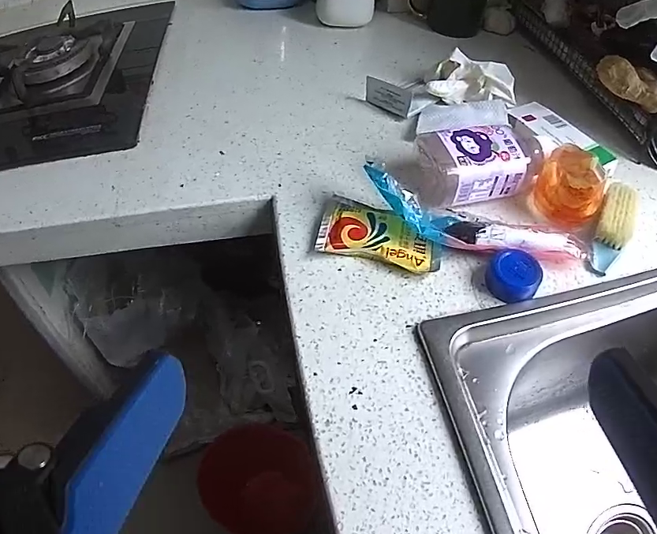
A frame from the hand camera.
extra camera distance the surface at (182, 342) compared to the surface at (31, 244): 0.392 m
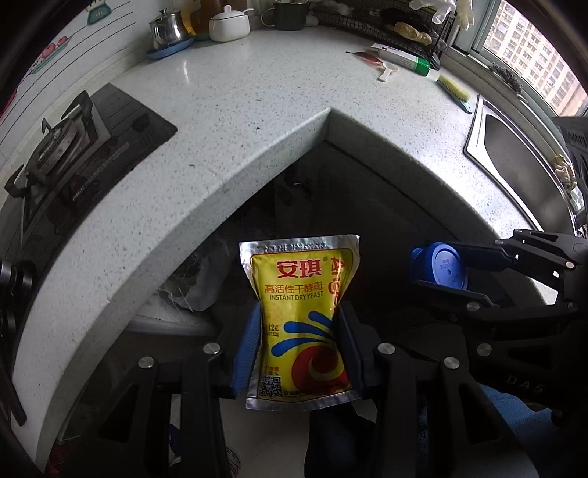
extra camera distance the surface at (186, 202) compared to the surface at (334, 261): 0.039 m
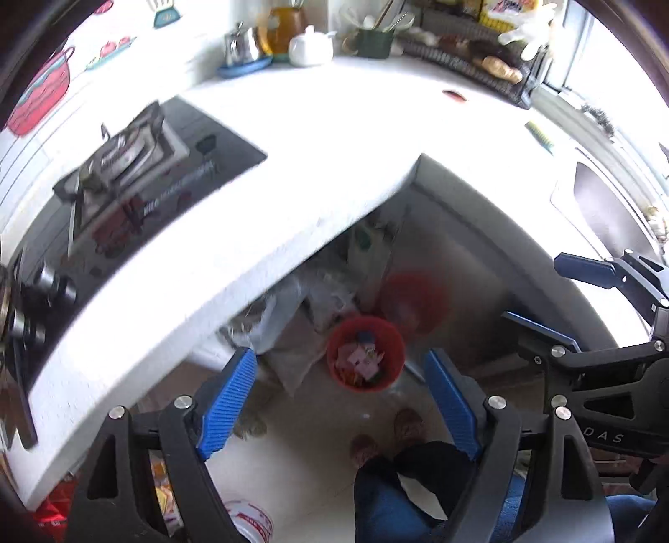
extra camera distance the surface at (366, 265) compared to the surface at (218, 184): 0.357 m
